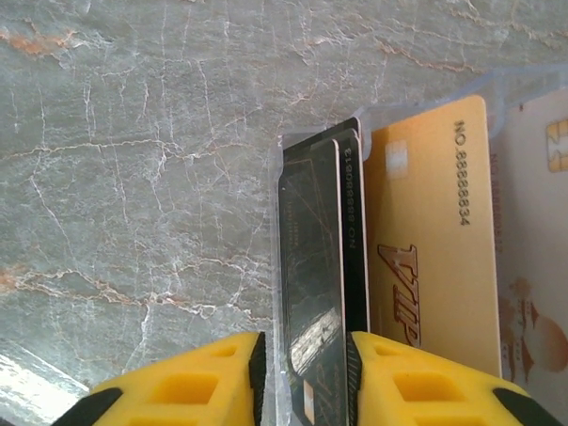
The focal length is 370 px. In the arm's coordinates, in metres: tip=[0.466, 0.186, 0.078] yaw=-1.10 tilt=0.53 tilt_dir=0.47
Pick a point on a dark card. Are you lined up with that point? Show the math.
Dark card: pixel (315, 260)
Spot straight below the gripper: (306, 333)
Gap right in the image ≈ 0.002 m
Gap up in the image ≈ 0.021 m
Image right, in the arm's axes = (cos(yaw), sin(yaw)) = (cos(-1.10), sin(-1.10)) = (0.454, -0.891)
Image up, in the arm's axes = (-sin(yaw), cos(yaw)) = (0.891, 0.454)
Move = gap right * image right + gap up * image up = 0.002 * (0.454, -0.891) + 0.021 * (0.891, 0.454) = (0.020, 0.008) m
Target = tip + move = (0.466, 0.186) + (0.020, 0.008) = (0.486, 0.194) m
Distance to move = sqrt(0.020^2 + 0.008^2) = 0.022 m
Lined up (within 0.02 m)? 0.022 >= 0.02, so no
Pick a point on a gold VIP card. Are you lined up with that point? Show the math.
Gold VIP card: pixel (428, 242)
Spot straight below the gripper: (306, 333)
Gap right in the image ≈ 0.031 m
Gap up in the image ≈ 0.027 m
Image right, in the arm's axes = (cos(yaw), sin(yaw)) = (cos(-1.10), sin(-1.10)) = (0.454, -0.891)
Image up, in the arm's axes = (-sin(yaw), cos(yaw)) = (0.891, 0.454)
Move = gap right * image right + gap up * image up = 0.031 * (0.454, -0.891) + 0.027 * (0.891, 0.454) = (0.038, -0.015) m
Target = tip + move = (0.466, 0.186) + (0.038, -0.015) = (0.504, 0.171) m
Distance to move = sqrt(0.038^2 + (-0.015)^2) = 0.041 m
Lined up (within 0.02 m)? 0.041 >= 0.02, so no
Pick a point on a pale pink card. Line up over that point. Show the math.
Pale pink card: pixel (550, 260)
Spot straight below the gripper: (306, 333)
Gap right in the image ≈ 0.054 m
Gap up in the image ≈ 0.023 m
Image right, in the arm's axes = (cos(yaw), sin(yaw)) = (cos(-1.10), sin(-1.10)) = (0.454, -0.891)
Image up, in the arm's axes = (-sin(yaw), cos(yaw)) = (0.891, 0.454)
Move = gap right * image right + gap up * image up = 0.054 * (0.454, -0.891) + 0.023 * (0.891, 0.454) = (0.045, -0.038) m
Target = tip + move = (0.466, 0.186) + (0.045, -0.038) = (0.511, 0.148) m
Distance to move = sqrt(0.045^2 + (-0.038)^2) = 0.059 m
Already lined up (within 0.02 m)? 0.059 >= 0.02, so no
